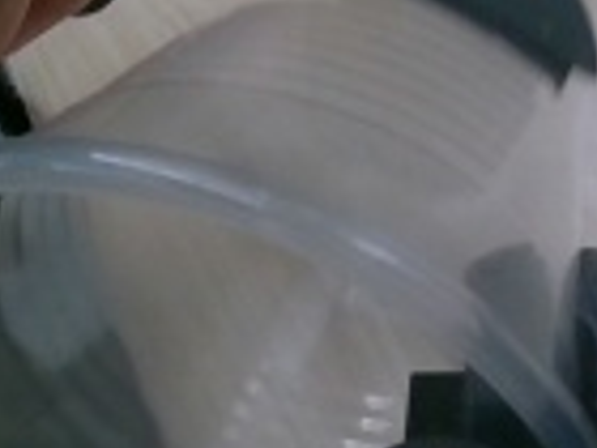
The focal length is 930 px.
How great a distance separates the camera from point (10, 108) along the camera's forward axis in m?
0.319

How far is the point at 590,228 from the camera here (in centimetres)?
17.7

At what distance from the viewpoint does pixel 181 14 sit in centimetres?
28.7

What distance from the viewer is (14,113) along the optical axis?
12.49 inches

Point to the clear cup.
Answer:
[215,398]

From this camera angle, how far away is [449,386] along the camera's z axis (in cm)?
8.2

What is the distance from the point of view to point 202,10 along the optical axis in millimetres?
281

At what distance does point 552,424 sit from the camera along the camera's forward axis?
0.254ft
